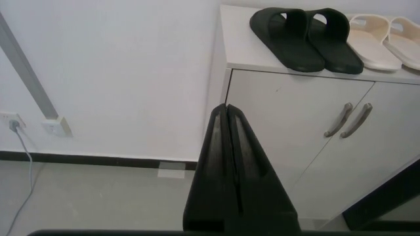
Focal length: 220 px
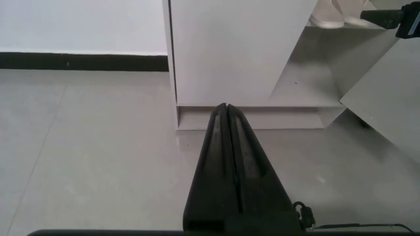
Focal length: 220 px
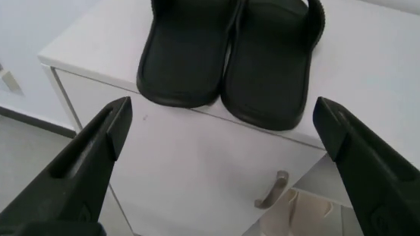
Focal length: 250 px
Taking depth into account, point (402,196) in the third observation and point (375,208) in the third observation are 0.013 m apart.
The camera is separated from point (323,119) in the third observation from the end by 0.349 m.
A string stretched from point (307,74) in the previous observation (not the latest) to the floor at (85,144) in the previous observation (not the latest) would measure 0.576 m.
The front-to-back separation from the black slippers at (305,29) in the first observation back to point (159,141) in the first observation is 0.421 m.
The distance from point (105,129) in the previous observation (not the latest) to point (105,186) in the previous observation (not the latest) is 0.151 m.
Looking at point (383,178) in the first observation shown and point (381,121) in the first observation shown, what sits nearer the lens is point (381,121) in the first observation shown.
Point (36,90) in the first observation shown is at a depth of 0.573 m.
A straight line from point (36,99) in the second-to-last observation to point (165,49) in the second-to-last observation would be 0.375 m long.
